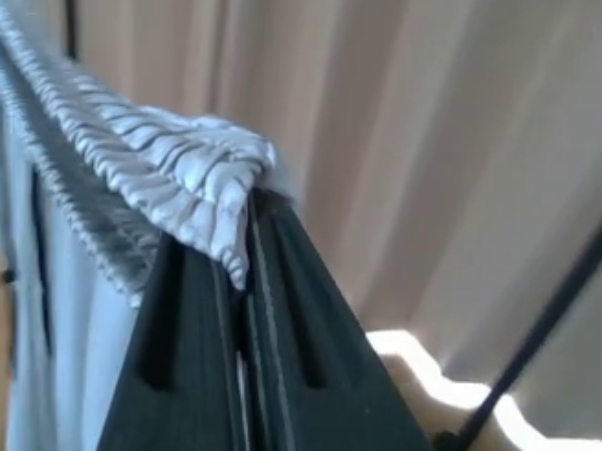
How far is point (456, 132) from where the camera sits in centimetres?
95.6

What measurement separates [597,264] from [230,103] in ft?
2.267

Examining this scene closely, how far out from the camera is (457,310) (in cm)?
113.2

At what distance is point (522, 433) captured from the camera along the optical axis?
3.793ft

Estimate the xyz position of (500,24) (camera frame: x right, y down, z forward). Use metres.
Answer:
(0.256, -0.265, 0.845)

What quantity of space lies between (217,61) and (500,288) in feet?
2.030

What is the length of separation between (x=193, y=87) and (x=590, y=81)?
0.636m

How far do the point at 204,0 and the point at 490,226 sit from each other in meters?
0.594

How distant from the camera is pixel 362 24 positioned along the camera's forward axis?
0.928 m

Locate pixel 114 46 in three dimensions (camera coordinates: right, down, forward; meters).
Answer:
(-0.373, -0.361, 1.152)

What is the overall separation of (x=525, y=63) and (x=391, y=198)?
0.962 feet

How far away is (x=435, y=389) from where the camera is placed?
1.193m

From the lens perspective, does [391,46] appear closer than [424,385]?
Yes

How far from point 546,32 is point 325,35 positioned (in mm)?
297

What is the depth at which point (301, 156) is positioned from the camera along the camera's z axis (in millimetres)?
1089

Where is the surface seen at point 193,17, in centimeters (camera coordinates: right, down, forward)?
(-18.9, -36.6, 103.2)

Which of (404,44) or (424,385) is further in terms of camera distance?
(424,385)

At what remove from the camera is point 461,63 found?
34.89 inches

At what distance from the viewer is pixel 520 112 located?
90.1 centimetres

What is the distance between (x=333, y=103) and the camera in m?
1.015
